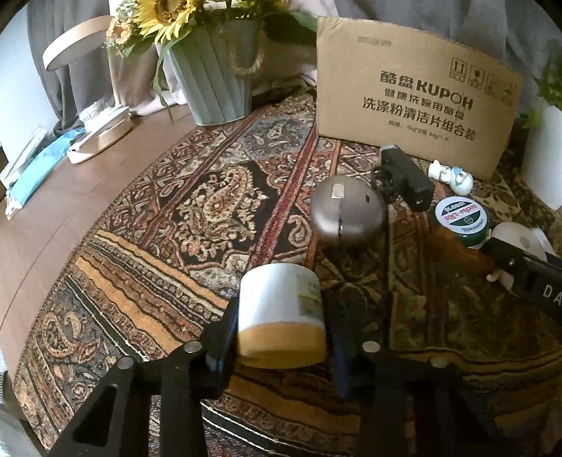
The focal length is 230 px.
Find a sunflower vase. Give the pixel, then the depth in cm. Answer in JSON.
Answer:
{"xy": [212, 81], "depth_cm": 26.5}

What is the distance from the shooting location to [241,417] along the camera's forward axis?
0.275 feet

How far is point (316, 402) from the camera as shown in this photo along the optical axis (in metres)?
0.088

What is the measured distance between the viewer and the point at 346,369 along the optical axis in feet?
0.214

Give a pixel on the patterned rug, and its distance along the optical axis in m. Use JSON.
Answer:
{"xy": [192, 214], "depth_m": 0.183}

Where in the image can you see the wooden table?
[56, 222]

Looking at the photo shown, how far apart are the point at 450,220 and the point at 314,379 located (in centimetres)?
13.9

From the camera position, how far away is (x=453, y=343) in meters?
0.095

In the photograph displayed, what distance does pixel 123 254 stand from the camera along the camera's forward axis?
15.8 cm

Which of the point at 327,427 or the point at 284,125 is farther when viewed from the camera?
the point at 284,125

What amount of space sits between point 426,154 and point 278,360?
0.837ft

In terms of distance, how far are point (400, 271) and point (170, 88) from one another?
0.606 metres

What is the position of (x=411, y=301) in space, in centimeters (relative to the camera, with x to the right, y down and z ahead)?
(7.8, 4.2, 11.8)

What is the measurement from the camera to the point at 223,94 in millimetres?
289

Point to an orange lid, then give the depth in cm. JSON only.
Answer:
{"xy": [282, 345], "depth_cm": 7.8}

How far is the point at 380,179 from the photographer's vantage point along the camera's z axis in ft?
0.630

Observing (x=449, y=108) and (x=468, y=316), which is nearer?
(x=468, y=316)

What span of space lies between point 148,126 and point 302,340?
0.496 m

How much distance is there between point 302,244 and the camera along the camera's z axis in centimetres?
15.5

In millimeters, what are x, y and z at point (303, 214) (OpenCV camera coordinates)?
(17, -10, 174)

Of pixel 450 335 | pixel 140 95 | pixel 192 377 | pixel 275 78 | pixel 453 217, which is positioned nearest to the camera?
pixel 192 377
